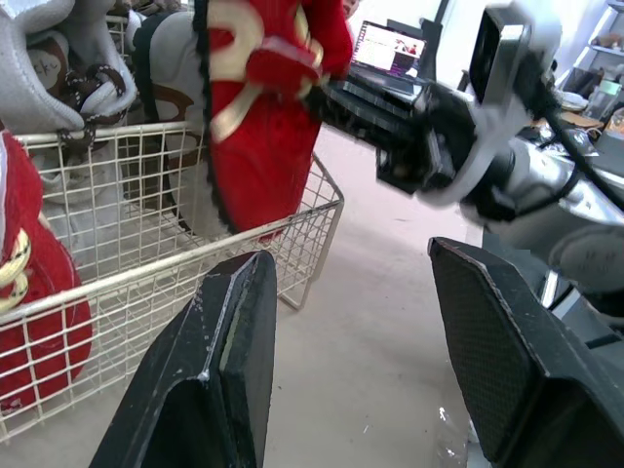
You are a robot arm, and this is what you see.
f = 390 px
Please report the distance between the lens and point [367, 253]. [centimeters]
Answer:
39.3 centimetres
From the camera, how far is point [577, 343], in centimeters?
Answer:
6.1 centimetres
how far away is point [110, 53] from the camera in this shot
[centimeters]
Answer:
22.9 centimetres
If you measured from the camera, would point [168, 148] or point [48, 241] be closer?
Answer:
Point [48, 241]
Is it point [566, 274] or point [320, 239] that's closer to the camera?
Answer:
Point [566, 274]
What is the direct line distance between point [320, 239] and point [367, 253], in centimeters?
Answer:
5.5 centimetres
